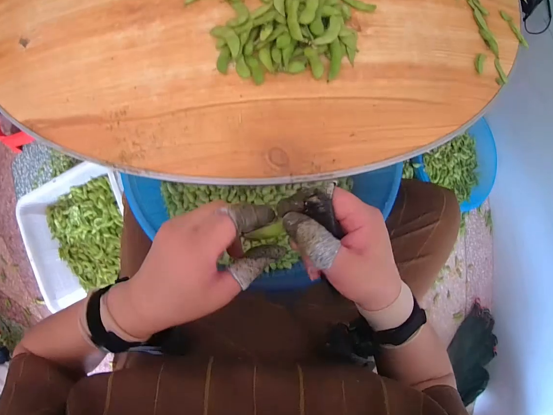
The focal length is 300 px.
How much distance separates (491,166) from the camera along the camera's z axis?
99.6 cm

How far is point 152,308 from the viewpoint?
0.667 feet

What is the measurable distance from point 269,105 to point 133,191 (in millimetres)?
250

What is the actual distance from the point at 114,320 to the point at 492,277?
153.8 centimetres

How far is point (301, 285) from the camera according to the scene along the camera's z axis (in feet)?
1.12

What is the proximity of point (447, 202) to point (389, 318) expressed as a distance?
0.991 ft

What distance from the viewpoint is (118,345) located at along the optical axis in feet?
0.73

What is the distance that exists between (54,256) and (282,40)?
918 millimetres

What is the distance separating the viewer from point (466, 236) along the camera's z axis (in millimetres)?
1130

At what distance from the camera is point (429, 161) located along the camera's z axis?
94.4cm

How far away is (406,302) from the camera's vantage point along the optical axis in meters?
0.25

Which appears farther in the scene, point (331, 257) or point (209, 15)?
point (209, 15)

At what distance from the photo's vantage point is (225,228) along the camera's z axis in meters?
0.21

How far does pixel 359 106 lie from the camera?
28.0cm

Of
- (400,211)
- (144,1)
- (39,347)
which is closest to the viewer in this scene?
(39,347)

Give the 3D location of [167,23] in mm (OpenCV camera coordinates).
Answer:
(-113, -197, 264)

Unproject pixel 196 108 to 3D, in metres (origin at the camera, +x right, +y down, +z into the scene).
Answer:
(-0.075, -0.093, 0.265)

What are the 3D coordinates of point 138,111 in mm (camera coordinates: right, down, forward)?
(-133, -92, 260)

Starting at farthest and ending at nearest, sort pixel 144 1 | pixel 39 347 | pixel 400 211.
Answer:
pixel 400 211, pixel 144 1, pixel 39 347

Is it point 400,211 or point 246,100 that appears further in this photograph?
point 400,211

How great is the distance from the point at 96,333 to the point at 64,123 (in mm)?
218

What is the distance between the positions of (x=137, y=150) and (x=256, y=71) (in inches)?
5.42

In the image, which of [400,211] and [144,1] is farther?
[400,211]
